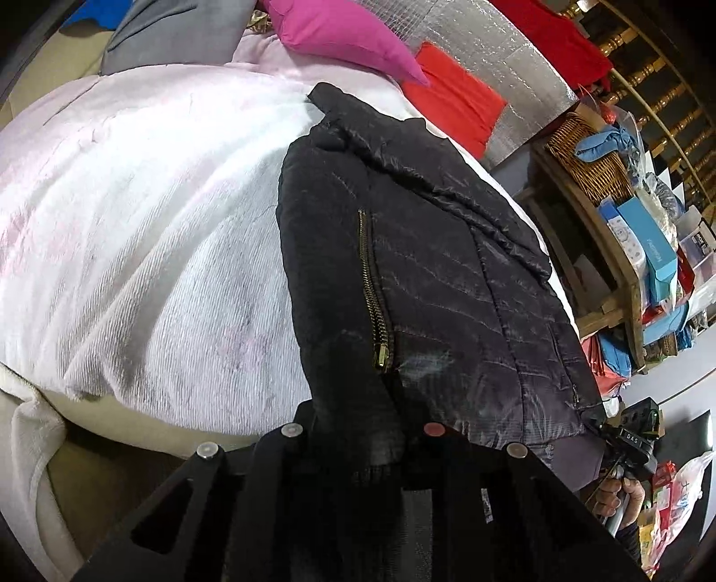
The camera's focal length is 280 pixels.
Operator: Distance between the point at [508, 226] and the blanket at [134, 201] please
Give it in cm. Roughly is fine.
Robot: Close to 46 centimetres.
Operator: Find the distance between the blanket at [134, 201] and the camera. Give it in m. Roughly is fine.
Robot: Somewhere near 0.13 metres.
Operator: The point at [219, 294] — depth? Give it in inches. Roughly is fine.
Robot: It's 5 inches away.
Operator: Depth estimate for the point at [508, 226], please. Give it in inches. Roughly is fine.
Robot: Maybe 14 inches.
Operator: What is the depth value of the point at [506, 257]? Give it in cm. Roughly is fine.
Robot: 35 centimetres, roughly.
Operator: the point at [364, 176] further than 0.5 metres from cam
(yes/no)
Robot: no
